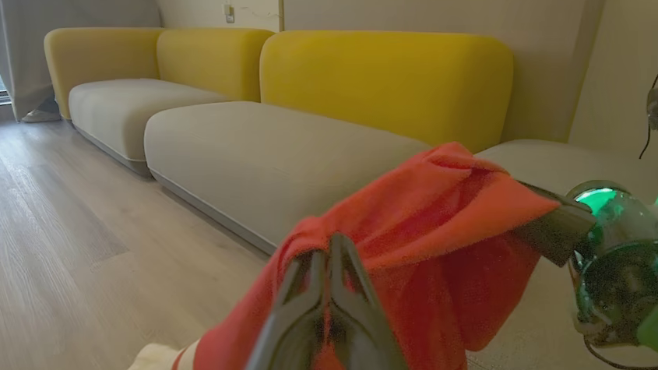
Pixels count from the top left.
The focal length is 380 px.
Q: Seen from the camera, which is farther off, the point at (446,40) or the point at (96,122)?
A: point at (96,122)
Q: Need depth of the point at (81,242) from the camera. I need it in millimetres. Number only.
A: 1250
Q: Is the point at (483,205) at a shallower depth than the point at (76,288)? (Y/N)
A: Y
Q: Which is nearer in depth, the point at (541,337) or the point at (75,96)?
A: point at (541,337)
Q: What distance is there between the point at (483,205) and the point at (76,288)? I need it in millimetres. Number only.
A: 1191
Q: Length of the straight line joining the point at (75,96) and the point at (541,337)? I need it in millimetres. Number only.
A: 2521
